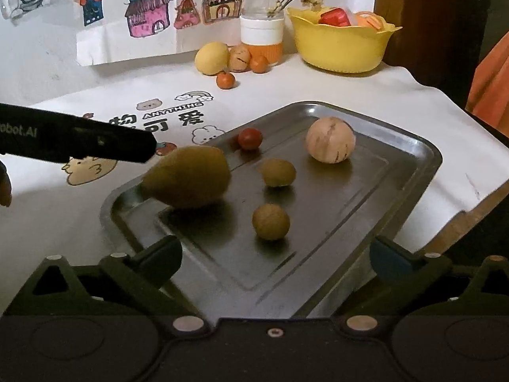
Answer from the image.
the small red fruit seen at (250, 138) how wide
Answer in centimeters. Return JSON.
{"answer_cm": 2.8}

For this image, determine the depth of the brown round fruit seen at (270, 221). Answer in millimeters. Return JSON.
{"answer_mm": 200}

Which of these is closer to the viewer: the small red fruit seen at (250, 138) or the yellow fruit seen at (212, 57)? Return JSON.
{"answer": "small red fruit"}

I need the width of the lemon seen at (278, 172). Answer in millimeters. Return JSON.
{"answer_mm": 30}

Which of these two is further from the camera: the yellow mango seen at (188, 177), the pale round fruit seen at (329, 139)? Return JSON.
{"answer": "pale round fruit"}

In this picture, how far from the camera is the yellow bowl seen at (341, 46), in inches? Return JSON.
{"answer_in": 17.8}

